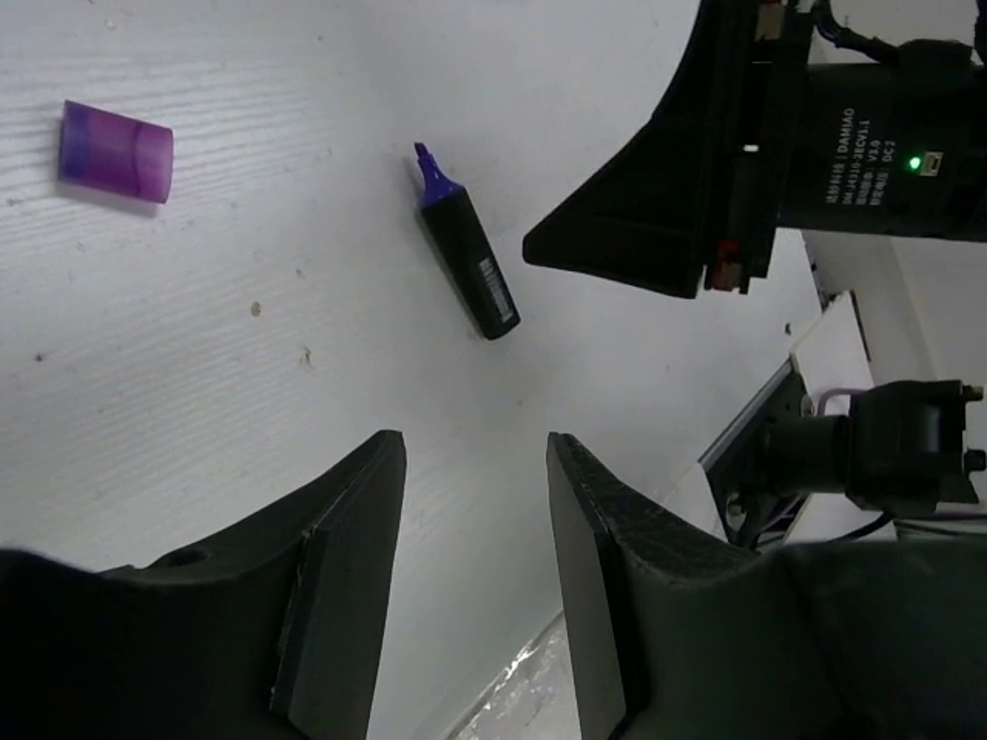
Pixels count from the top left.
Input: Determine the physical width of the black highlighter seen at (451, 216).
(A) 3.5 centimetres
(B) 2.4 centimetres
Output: (B)
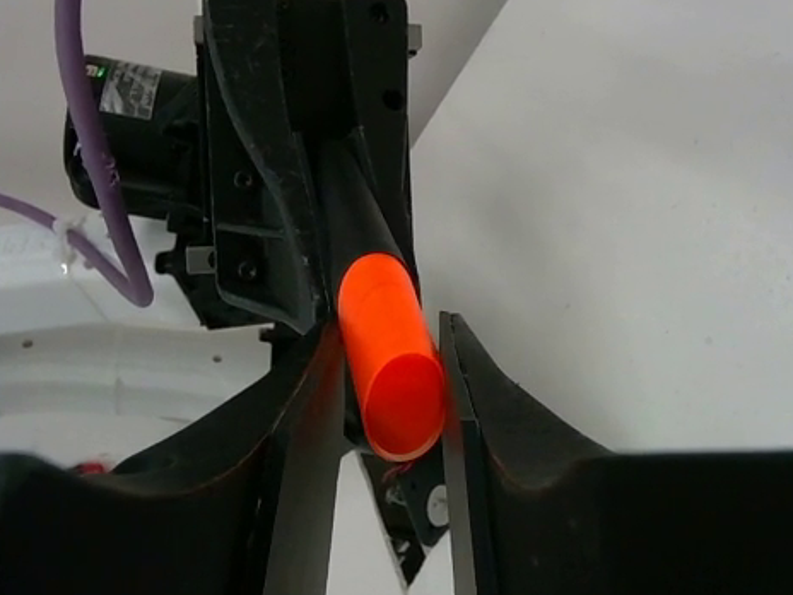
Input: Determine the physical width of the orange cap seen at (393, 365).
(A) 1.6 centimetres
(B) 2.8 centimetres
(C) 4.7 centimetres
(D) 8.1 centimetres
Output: (A)
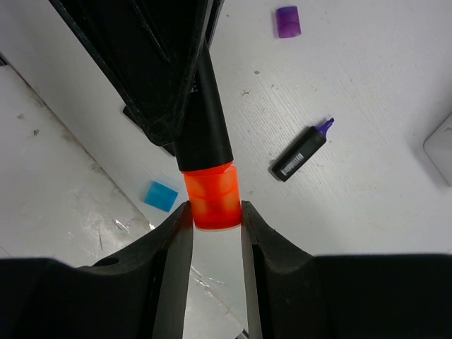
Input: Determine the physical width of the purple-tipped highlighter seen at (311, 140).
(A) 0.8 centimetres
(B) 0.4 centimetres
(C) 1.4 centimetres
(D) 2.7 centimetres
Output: (D)
